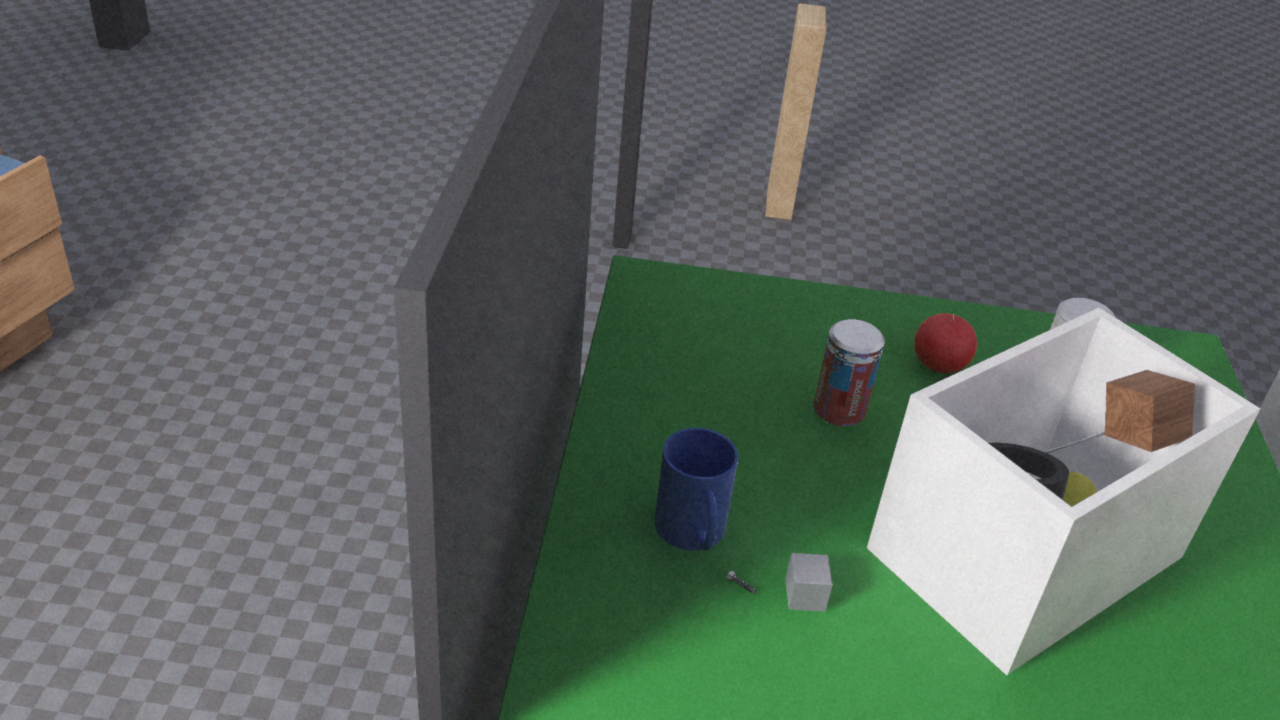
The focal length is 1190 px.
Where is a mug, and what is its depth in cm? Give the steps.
Location: (695, 497)
Opposite edges: (688, 549), (703, 428)
Span in the image = √((703 - 688)² + (549 - 428)²) = 122 px
Actual span ≈ 13.1 cm
Distance from the camera = focal length × actual span / span in the image = 1190 × 13.1 / 122 = 127.8 cm
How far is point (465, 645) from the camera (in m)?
1.099
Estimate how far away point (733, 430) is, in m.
1.446
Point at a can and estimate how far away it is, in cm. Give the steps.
Location: (848, 372)
Opposite edges: (834, 425), (860, 321)
Span in the image = √((860 - 834)² + (425 - 321)²) = 107 px
Actual span ≈ 13.3 cm
Distance from the camera = focal length × actual span / span in the image = 1190 × 13.3 / 107 = 147.9 cm
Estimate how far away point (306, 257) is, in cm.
290.1
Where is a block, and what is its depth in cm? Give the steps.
Location: (1149, 410)
Opposite edges: (1147, 450), (1151, 371)
Span in the image = √((1151 - 1147)² + (450 - 371)²) = 79 px
Actual span ≈ 8.5 cm
Distance from the camera = focal length × actual span / span in the image = 1190 × 8.5 / 79 = 128.0 cm
